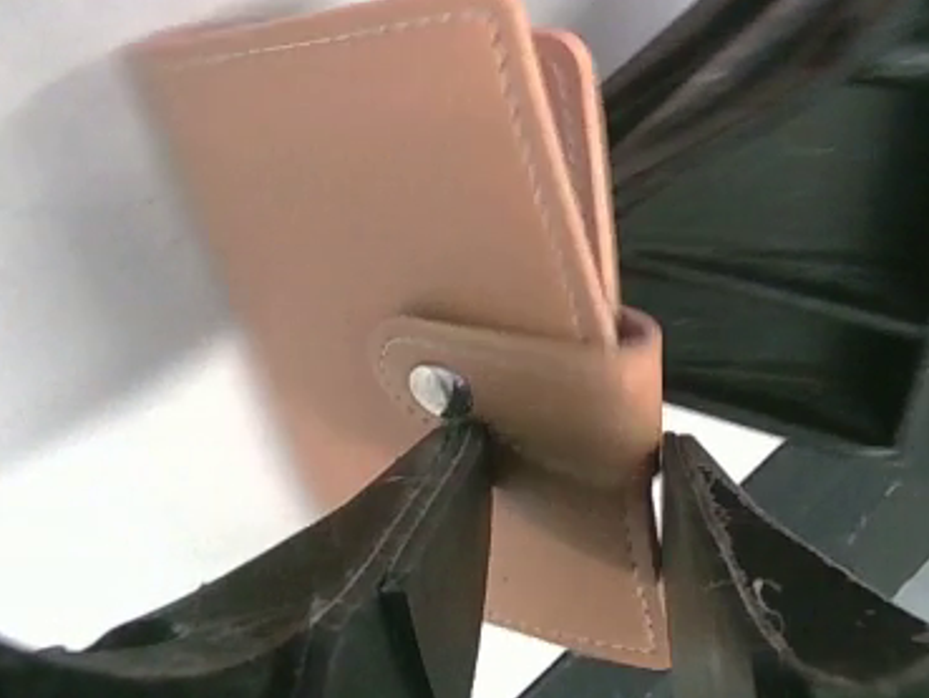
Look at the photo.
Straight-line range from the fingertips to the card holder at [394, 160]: 5 centimetres.
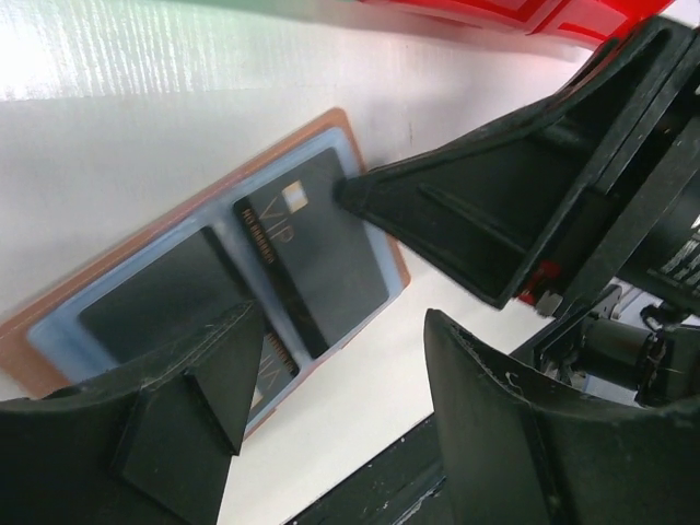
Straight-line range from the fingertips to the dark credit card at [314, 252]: 6 centimetres.
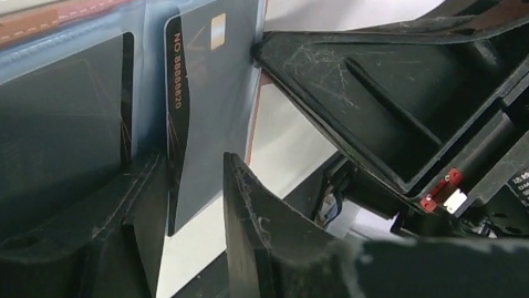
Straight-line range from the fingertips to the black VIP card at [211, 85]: 3 centimetres.
